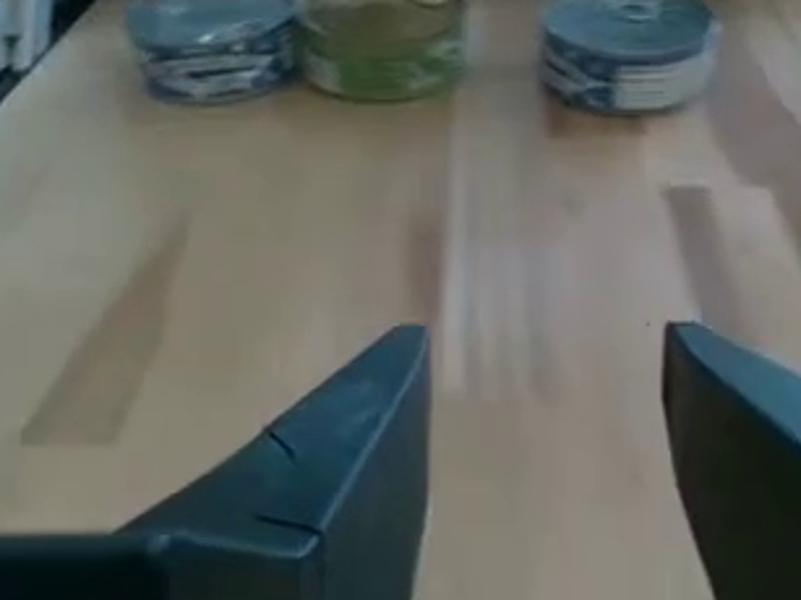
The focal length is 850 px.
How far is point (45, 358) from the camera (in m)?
0.278
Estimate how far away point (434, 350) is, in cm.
28.0
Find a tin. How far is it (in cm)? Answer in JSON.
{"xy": [384, 45], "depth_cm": 39.9}
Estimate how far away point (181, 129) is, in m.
0.394
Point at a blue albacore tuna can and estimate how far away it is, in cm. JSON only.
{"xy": [210, 27], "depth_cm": 40.9}
